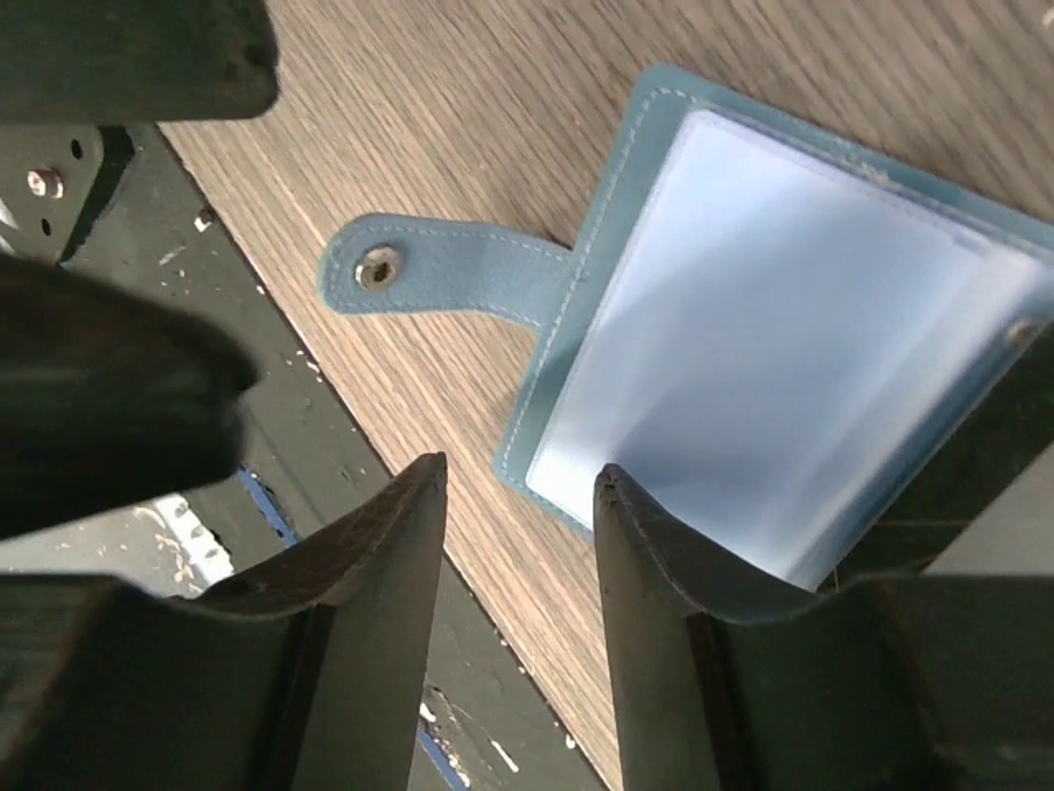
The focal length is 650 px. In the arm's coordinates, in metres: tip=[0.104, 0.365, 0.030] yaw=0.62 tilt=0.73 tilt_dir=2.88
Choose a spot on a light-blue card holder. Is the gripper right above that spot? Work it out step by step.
Light-blue card holder: pixel (781, 308)
Spot straight below the gripper: (530, 463)
Gap right in the image ≈ 0.052 m
Gap up in the image ≈ 0.043 m
Image right, in the arm's axes = (cos(yaw), sin(yaw)) = (cos(0.62), sin(0.62)) = (0.814, 0.581)
Image up, in the arm's axes = (-sin(yaw), cos(yaw)) = (-0.581, 0.814)
Move = gap right · image right + gap up · image up = 0.052 · (0.814, 0.581) + 0.043 · (-0.581, 0.814) = (0.017, 0.065) m
New position = tip + move = (0.104, 0.365) + (0.017, 0.065) = (0.121, 0.430) m
Distance to move = √(0.017² + 0.065²) = 0.067 m
Lined up (within 0.02 m)? 0.067 ≥ 0.02, so no
